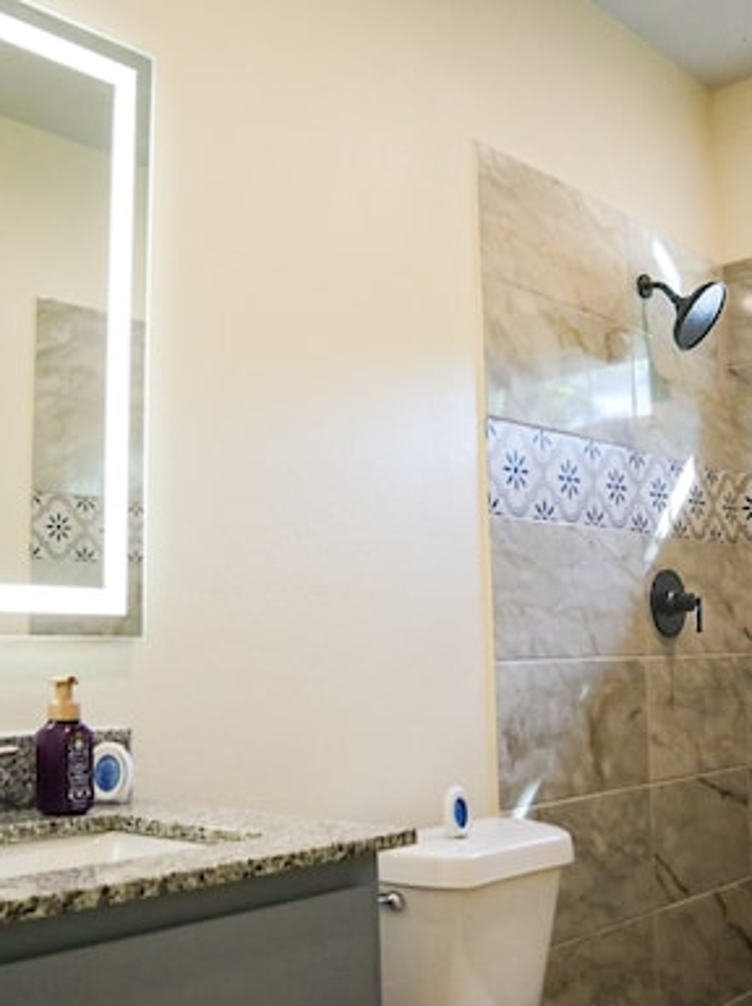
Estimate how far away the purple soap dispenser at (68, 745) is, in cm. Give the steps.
Opposite edges: (65, 676), (65, 816)
True span ≈ 18.1 cm
Span in the image = 816 - 676 = 140 px
Focal length ≈ 1100 px
Distance from the camera = focal length * true span / span in the image = 1100 * 18.1 / 140 = 142.2 cm
